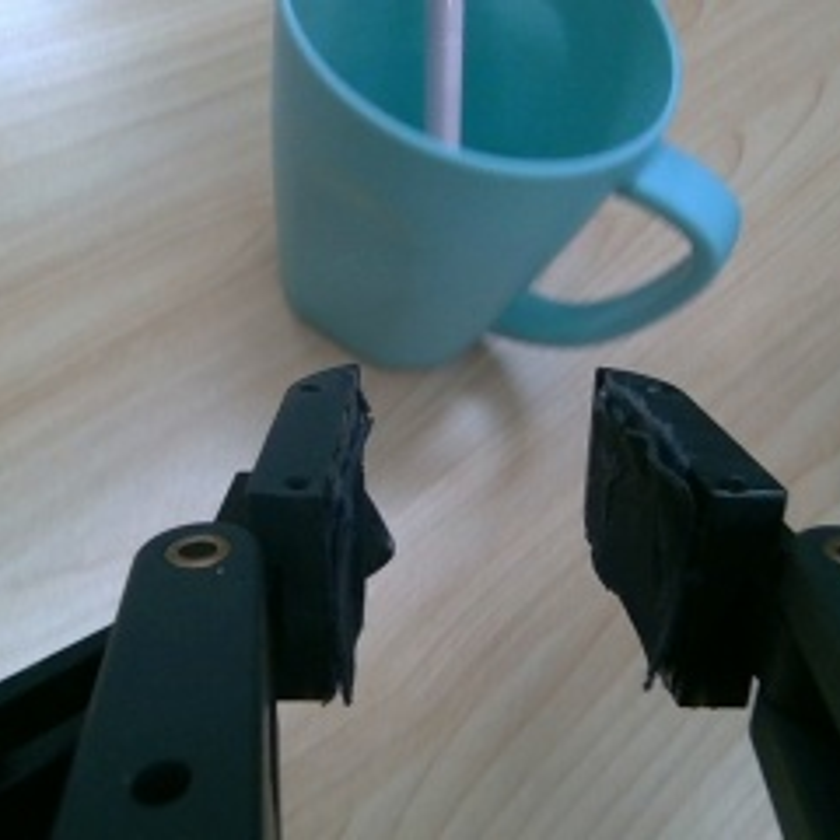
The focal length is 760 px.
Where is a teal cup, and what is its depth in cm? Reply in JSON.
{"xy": [425, 225], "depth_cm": 15.9}
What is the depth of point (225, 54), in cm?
26.7
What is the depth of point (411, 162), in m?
0.142
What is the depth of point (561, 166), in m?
0.142
